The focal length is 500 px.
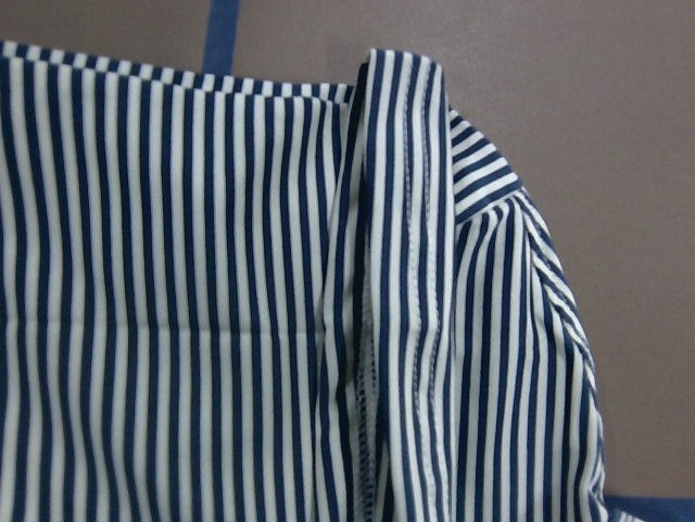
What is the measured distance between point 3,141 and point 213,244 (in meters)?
0.069

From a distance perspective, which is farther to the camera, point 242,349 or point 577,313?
point 577,313

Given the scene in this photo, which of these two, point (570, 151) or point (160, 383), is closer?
point (160, 383)

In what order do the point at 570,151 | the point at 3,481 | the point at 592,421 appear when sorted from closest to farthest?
the point at 3,481
the point at 592,421
the point at 570,151

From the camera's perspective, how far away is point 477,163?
17.3 centimetres

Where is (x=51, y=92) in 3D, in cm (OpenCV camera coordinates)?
(-9.1, -5.1, 15.3)

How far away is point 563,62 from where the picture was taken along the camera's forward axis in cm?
19.6

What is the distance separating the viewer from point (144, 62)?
16.6cm

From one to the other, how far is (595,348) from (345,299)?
0.312 feet

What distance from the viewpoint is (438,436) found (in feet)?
0.491

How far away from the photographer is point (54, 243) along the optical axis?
0.151 metres

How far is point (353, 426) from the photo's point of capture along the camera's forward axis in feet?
0.516

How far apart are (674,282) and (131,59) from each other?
0.692 feet

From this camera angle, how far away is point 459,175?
0.555ft

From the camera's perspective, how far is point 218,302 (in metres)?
0.155

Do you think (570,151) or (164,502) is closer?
(164,502)

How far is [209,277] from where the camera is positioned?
6.12 inches

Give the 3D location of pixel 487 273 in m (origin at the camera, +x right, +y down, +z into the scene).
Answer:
(0.047, 0.005, 0.170)

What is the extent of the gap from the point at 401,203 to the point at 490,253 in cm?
4.0

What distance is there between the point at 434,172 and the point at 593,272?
76 mm

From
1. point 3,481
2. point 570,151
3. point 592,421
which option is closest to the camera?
point 3,481

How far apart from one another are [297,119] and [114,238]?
6.9cm

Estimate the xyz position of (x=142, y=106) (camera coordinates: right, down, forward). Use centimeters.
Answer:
(-6.4, -4.8, 15.7)
